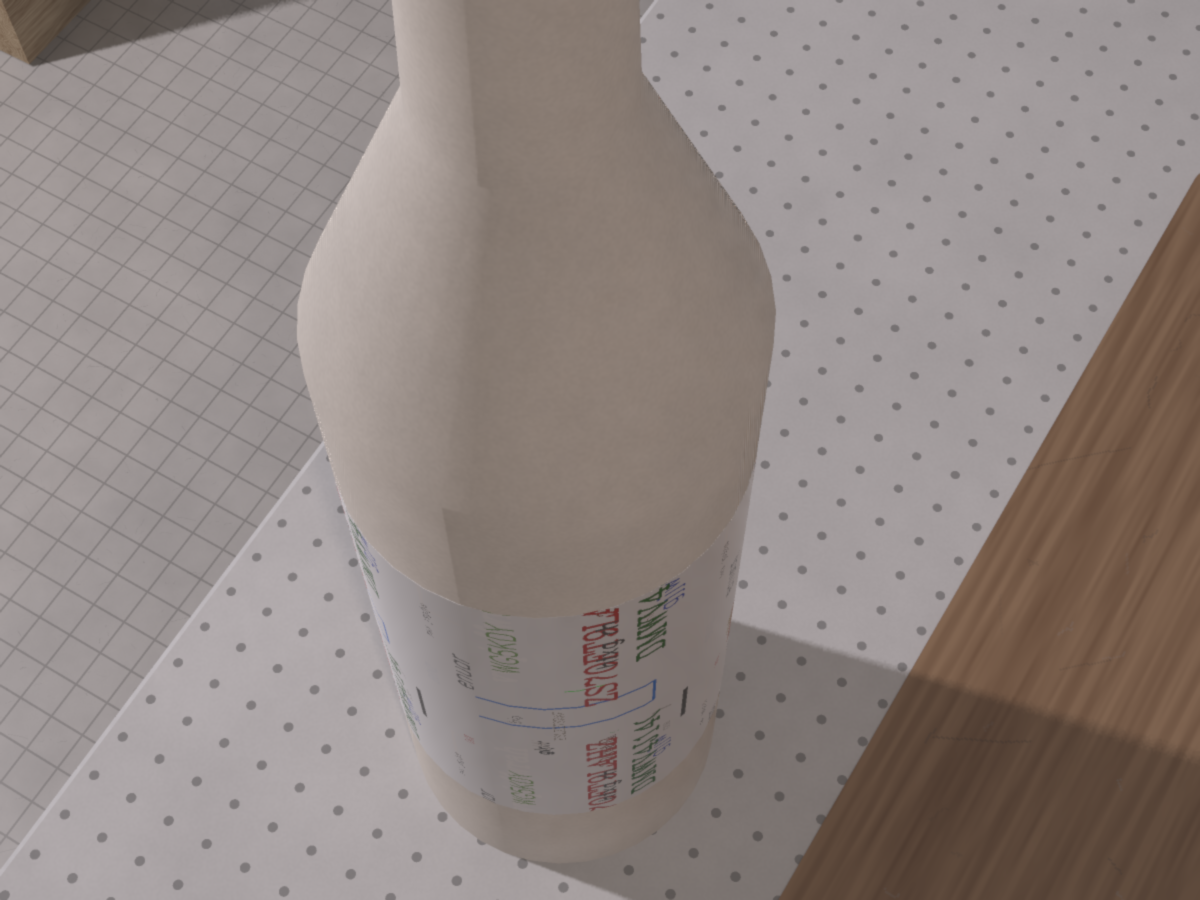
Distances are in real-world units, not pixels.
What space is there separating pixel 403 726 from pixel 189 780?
54mm

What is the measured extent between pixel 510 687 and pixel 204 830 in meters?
0.142

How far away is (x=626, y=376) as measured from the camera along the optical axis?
24.5 centimetres

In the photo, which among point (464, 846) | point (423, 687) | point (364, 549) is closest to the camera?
point (364, 549)

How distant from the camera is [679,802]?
420 millimetres

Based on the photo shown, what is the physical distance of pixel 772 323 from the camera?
272mm

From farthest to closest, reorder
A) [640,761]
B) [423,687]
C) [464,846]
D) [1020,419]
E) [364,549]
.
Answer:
[1020,419]
[464,846]
[640,761]
[423,687]
[364,549]

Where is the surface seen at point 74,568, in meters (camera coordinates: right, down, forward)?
(-0.399, 0.090, 1.316)

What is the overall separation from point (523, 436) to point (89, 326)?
1246 mm

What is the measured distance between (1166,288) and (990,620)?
12.0 centimetres

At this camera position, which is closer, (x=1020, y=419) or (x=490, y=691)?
(x=490, y=691)

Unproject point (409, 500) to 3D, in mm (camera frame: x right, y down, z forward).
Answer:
(-29, 8, 262)

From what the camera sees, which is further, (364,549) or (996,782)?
(996,782)

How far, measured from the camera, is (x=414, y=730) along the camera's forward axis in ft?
1.278

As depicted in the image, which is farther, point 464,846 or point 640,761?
point 464,846

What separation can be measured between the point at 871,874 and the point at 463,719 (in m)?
0.128

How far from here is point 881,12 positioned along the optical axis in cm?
55.1

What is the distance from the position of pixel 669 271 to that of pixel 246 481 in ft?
3.763

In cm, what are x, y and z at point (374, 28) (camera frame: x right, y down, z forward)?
(-20.5, -38.3, 157.4)

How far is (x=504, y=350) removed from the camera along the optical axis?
23.8cm

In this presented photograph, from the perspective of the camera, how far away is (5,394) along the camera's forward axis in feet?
4.560

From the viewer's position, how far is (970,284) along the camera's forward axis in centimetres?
50.1

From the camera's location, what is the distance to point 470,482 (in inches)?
9.99
